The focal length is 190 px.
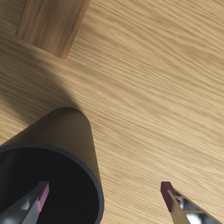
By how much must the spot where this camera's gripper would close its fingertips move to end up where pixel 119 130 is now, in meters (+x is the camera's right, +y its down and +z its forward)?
(0.014, -0.033, 0.081)

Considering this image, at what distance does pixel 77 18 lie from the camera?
0.16 metres

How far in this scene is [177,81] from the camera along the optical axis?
209mm

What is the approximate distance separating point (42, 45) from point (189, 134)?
7.27 inches

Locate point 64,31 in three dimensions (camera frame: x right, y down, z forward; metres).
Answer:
(-0.041, -0.070, 0.163)

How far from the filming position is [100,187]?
0.357 feet

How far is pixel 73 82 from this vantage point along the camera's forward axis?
0.663 feet

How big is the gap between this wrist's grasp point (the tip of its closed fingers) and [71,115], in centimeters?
7.1

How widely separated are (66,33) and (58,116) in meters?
0.07

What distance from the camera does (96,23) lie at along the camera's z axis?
18.7cm

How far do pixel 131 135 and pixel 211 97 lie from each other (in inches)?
3.80

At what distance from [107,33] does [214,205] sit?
0.833ft

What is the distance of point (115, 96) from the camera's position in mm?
210

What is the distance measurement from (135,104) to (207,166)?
0.12 metres

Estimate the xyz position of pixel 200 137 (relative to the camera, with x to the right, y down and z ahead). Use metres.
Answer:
(0.103, 0.030, 0.231)

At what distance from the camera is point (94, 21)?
0.19 metres

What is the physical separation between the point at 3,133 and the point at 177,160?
0.21 m

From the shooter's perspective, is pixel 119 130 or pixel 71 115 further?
pixel 119 130

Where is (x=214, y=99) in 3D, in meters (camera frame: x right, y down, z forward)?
(0.112, -0.014, 0.218)

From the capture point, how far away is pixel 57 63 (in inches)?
7.69

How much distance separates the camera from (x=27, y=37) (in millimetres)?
163
